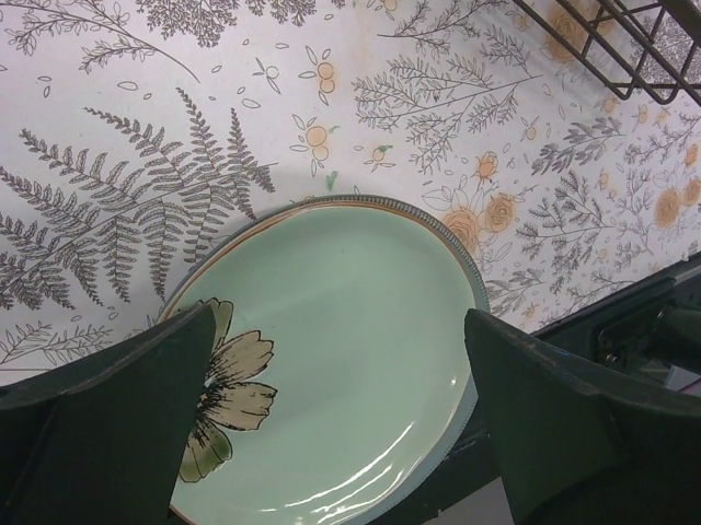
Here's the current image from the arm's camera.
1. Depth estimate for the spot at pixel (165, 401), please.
11.1 cm, roughly.
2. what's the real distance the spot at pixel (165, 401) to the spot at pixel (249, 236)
I get 9.2 cm.
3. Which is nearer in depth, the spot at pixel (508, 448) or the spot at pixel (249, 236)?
The spot at pixel (508, 448).
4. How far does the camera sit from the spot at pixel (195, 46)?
Approximately 21.4 cm.
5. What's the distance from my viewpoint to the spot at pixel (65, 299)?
Estimated at 21.4 cm.
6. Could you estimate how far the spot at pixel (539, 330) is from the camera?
37.8 cm, roughly.
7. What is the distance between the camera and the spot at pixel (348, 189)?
I'd estimate 26.7 cm.
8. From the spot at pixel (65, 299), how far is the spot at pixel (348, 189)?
Close to 16.6 cm.
